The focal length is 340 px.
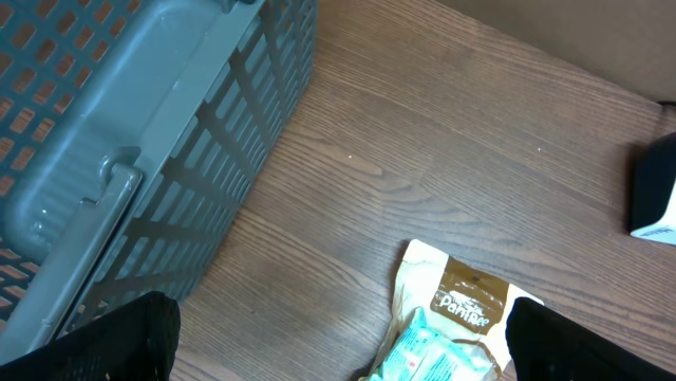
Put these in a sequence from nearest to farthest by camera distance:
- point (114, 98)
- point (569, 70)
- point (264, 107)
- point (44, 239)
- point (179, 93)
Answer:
point (179, 93)
point (264, 107)
point (44, 239)
point (114, 98)
point (569, 70)

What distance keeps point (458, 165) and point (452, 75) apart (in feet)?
0.404

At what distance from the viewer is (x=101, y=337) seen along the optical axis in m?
0.069

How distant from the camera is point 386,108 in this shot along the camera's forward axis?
441 millimetres

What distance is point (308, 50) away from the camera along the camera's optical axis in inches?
13.09

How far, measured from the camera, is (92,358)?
67 millimetres

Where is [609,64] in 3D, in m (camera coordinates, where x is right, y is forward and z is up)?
(0.347, 0.435, 0.163)

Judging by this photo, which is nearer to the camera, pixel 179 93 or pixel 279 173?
pixel 179 93

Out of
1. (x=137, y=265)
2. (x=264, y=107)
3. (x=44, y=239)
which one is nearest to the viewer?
(x=137, y=265)

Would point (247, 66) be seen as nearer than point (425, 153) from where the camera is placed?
Yes

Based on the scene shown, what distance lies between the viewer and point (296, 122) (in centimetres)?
43.6

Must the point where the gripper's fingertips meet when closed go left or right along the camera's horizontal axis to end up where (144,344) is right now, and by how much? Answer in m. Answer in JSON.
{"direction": "left", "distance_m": 0.047}

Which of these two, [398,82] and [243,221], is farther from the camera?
[398,82]

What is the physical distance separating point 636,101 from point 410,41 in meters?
0.307

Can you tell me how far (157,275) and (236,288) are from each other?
0.529 ft

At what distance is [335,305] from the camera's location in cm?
39.1

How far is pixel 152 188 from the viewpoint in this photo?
17.6 cm

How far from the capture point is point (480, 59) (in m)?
0.456

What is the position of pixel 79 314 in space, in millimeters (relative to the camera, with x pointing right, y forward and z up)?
(-127, 167, -61)

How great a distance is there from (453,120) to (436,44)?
109 mm

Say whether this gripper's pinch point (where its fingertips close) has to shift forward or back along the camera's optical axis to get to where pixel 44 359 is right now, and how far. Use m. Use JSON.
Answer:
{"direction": "back", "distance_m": 0.036}

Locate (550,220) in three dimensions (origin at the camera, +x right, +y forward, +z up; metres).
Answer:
(0.257, 0.413, -0.036)

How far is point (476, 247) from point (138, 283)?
347 millimetres

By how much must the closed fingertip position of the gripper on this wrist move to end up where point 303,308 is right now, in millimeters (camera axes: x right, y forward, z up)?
(-39, 294, -99)

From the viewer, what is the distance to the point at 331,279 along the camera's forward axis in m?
0.396

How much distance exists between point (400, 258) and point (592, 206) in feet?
0.808

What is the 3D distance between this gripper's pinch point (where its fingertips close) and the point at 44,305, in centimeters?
13.2
